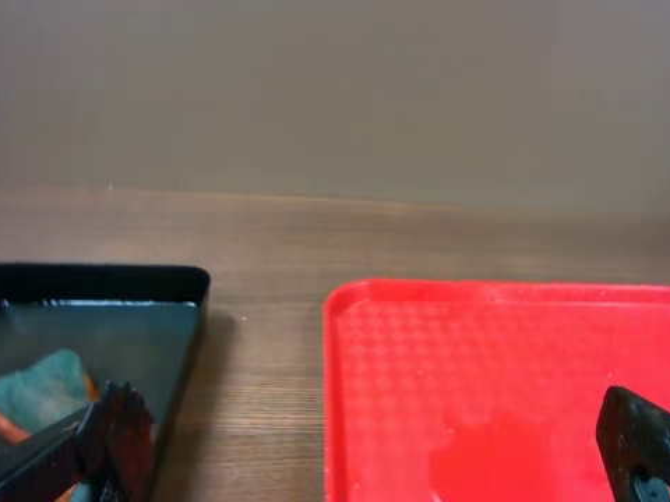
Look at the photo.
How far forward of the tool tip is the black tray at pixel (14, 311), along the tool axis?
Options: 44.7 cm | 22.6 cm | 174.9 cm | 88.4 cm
22.6 cm
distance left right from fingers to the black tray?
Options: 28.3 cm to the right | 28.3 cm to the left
28.3 cm to the left
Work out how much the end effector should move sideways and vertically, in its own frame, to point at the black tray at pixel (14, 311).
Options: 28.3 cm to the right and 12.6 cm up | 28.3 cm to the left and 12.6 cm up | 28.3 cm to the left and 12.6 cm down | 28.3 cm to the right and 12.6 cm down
28.3 cm to the left and 12.6 cm down
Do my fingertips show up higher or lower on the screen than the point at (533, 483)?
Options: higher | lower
higher
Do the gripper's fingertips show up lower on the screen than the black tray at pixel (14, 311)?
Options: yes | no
yes
